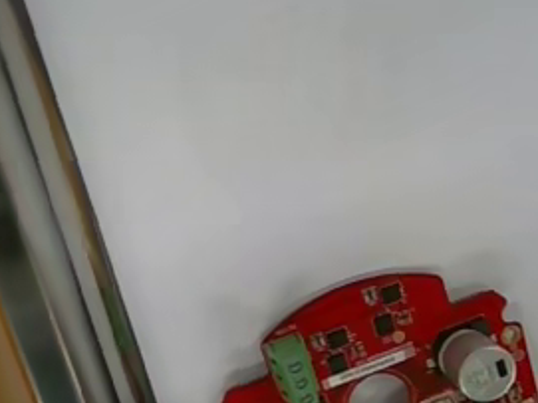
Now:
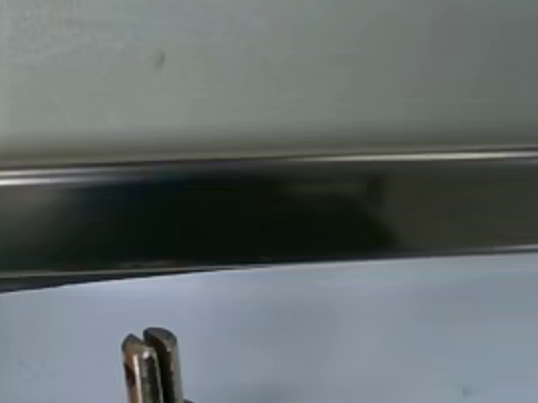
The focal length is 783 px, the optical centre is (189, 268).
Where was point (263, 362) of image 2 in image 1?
out of view
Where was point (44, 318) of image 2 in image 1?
out of view
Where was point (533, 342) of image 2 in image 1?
out of view
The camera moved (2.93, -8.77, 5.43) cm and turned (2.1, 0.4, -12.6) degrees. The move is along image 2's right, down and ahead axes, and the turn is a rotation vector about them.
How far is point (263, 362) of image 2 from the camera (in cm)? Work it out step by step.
Match in image 1: out of view, so can't triangulate
Depth by eye ≈ 12.4 cm
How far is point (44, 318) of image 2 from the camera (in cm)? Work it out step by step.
Match in image 1: out of view, so can't triangulate
Depth by eye ≈ 11.8 cm
